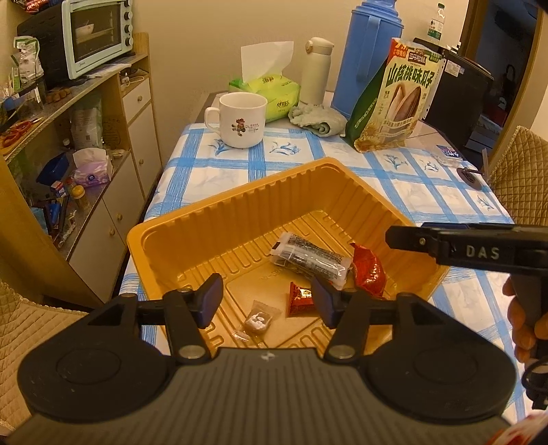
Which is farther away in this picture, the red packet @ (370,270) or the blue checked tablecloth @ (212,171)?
blue checked tablecloth
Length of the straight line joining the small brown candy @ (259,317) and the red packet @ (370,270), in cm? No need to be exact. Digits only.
13
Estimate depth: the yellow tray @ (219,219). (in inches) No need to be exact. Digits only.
10
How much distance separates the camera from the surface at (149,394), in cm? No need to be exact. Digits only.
4
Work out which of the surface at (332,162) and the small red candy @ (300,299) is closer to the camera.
small red candy @ (300,299)
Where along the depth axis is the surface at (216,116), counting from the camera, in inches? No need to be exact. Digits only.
16
